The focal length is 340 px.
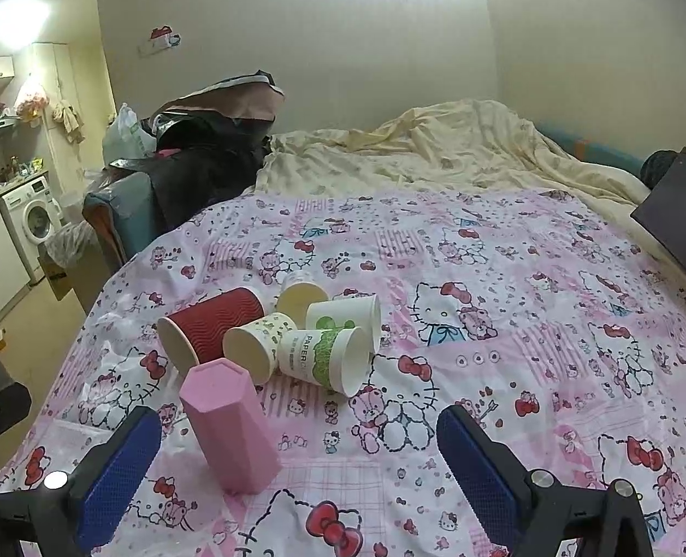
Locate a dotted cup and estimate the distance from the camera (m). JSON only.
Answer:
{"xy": [260, 346], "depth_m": 0.336}

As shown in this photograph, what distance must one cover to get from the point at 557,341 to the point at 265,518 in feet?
1.29

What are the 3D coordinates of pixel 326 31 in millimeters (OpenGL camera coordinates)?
(-31, 1255, -1371)

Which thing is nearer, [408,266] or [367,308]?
[367,308]

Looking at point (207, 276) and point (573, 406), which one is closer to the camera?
point (573, 406)

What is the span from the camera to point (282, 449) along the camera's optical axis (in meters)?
0.29

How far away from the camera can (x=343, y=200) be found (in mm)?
926

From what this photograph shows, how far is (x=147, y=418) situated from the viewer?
92mm

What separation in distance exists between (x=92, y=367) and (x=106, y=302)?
158 millimetres

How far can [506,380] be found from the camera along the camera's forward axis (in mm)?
342

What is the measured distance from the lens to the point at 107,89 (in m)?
2.58

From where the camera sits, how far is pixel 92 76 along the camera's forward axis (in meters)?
2.29

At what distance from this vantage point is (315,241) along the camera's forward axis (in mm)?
670

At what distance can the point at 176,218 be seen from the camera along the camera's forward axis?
0.72 metres

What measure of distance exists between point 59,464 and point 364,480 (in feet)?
1.07

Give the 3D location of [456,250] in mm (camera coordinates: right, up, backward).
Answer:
(213, 54, -605)

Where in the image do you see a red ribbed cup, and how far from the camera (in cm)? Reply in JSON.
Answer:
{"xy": [211, 330], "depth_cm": 35.8}

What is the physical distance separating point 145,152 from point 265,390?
1.13 m

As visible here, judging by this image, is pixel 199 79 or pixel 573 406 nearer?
pixel 573 406
